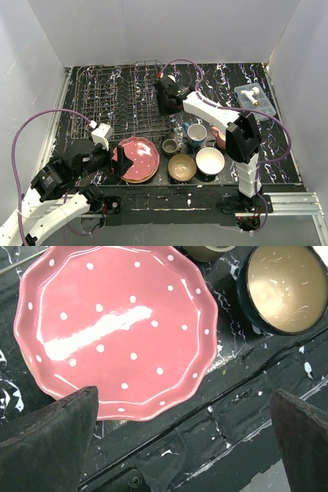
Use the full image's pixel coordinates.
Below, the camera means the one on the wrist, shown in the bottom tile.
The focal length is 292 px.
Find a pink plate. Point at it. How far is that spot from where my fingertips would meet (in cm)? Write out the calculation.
Where the fingertips would meet: pixel (182, 393), depth ≈ 14.9 cm
Pink plate: pixel (116, 319), depth ≈ 29.3 cm
Ahead = object depth - fingertip depth = 29.3 - 14.9 = 14.4 cm
Right of the fingertips ≈ -7.0 cm
Down from the fingertips ≈ -5.8 cm
Straight-line distance = √(ahead² + right² + down²) = √(14.4² + (-7.0)² + (-5.8)²) = 17.0 cm
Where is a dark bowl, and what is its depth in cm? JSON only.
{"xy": [288, 282], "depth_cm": 38.9}
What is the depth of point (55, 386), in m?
0.26
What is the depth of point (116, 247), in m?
0.30
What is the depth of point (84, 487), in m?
0.32
